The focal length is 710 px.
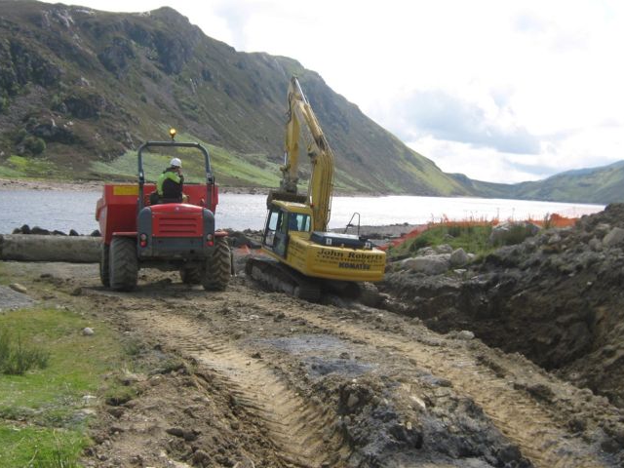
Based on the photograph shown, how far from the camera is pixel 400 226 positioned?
54341 millimetres

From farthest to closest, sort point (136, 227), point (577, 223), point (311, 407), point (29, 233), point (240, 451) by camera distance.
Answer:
point (29, 233) → point (577, 223) → point (136, 227) → point (311, 407) → point (240, 451)

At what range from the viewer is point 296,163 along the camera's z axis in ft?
71.3

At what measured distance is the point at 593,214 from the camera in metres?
19.8

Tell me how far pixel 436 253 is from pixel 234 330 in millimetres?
12418

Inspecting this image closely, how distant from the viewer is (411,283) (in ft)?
67.3

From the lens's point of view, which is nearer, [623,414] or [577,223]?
[623,414]

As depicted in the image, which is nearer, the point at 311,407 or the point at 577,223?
the point at 311,407

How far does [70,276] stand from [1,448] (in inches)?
545

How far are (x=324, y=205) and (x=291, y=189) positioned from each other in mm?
2146

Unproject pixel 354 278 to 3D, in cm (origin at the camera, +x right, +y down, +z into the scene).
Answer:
(103, 108, 1730)

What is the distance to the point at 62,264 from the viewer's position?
21.5m

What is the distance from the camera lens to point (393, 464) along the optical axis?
6.26 m

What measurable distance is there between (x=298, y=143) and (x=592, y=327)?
33.4 ft

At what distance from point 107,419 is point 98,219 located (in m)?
12.0

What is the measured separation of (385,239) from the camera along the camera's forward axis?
40.3 meters

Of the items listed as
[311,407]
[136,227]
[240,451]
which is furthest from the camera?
[136,227]

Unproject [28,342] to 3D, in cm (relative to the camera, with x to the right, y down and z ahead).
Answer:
(-384, 147, 962)

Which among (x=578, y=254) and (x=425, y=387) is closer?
(x=425, y=387)

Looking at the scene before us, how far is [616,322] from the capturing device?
14236mm

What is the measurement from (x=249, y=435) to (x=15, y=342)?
408 centimetres

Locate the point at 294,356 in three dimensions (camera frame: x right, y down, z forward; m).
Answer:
(-0.23, 1.64, 9.52)

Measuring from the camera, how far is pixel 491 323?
57.9 feet
